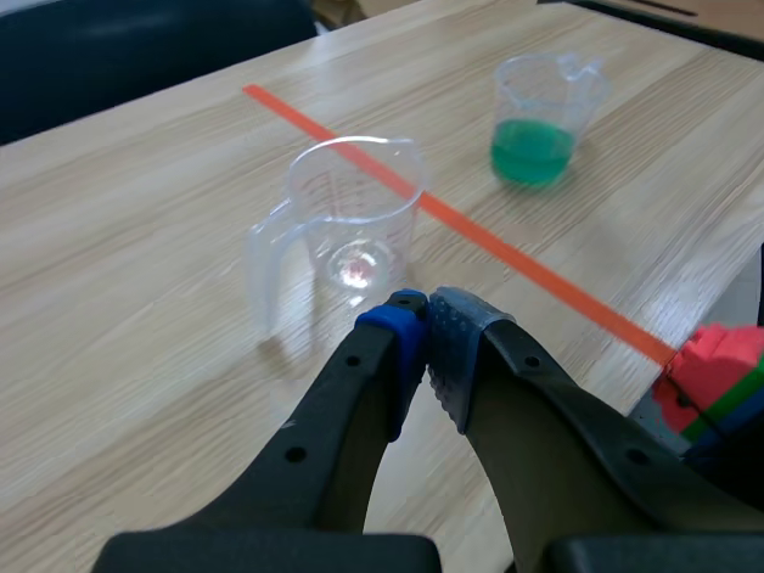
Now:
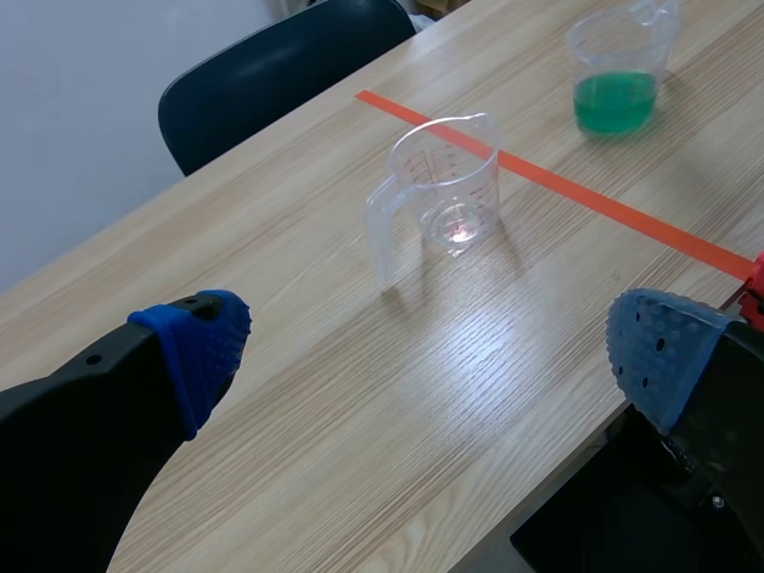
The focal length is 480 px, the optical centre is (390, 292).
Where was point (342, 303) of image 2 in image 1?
[203, 354]
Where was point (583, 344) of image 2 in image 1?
hidden
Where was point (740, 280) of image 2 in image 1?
[658, 365]
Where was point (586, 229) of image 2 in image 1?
[504, 289]
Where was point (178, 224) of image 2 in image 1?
out of view
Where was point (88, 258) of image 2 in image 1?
out of view
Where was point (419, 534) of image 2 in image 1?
out of view
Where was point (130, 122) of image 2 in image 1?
out of view
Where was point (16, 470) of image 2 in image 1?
on the gripper
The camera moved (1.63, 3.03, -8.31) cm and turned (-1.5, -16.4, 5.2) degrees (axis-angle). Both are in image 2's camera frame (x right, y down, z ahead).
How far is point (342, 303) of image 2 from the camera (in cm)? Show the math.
Match in image 1: (203, 354)
Lens distortion: small
Without the rotation = (203, 354) rotated by (1.5, 16.4, -5.2) degrees = (354, 347)
Parallax in y = 347 − 303 = 44 px
Pixels from centre = 347 − 292 = 55 px
Depth = (focal length × move down − pixels from centre × move ahead) / parallax = (480 × 3.03 − 55 × (-8.31)) / 44 = (1454.4 − (-457.05)) / 44 = 1911.45 / 44 = 43.4 cm
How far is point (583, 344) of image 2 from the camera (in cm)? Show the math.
Match in image 1: hidden, so can't triangulate
Estimated depth ≈ 34.0 cm
